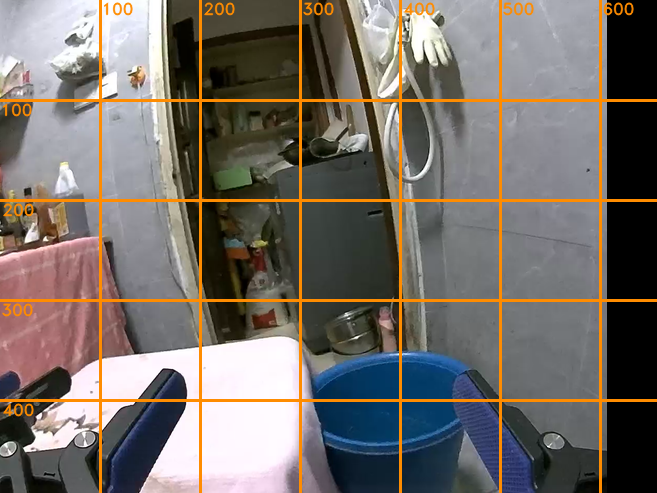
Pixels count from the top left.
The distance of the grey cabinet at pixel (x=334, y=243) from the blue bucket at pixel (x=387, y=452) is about 110 centimeters.
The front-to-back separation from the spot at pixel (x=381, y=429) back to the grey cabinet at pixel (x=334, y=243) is 84 centimeters.
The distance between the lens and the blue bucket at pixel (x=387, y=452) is 30 centimeters.
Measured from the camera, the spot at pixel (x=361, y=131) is 169 centimeters away.
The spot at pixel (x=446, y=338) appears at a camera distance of 106 centimeters.
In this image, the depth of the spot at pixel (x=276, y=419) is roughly 30 centimeters.
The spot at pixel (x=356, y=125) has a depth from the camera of 175 centimeters.
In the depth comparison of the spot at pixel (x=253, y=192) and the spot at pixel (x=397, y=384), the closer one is the spot at pixel (x=397, y=384).
